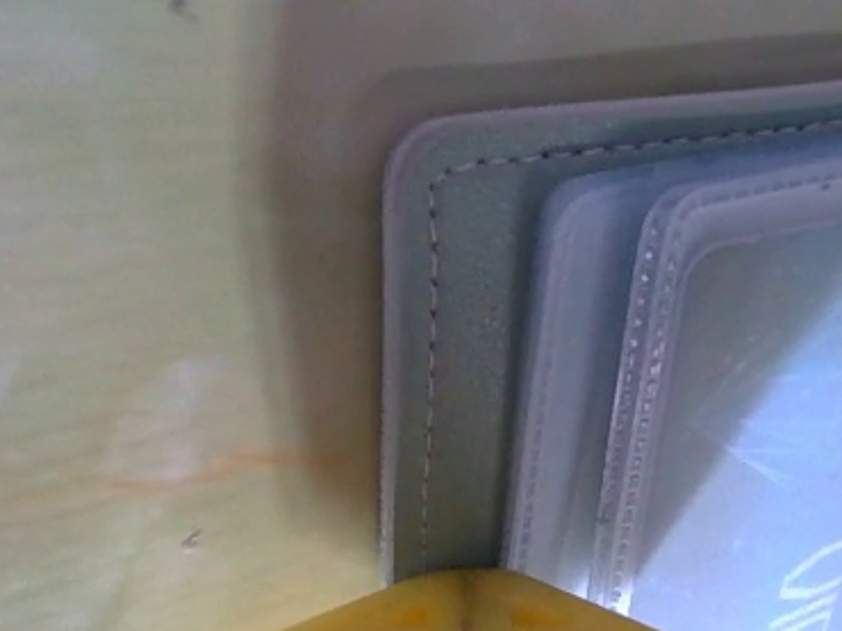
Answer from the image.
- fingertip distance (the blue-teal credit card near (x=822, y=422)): 4.2 cm.
